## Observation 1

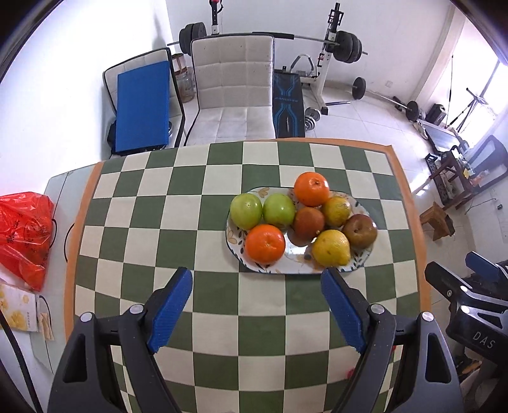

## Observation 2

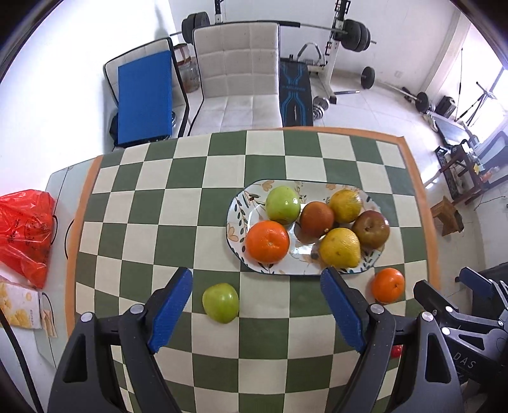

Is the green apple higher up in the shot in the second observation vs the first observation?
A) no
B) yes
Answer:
A
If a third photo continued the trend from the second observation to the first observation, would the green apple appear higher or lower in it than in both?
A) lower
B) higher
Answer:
B
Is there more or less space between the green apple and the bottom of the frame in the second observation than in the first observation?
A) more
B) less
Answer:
B
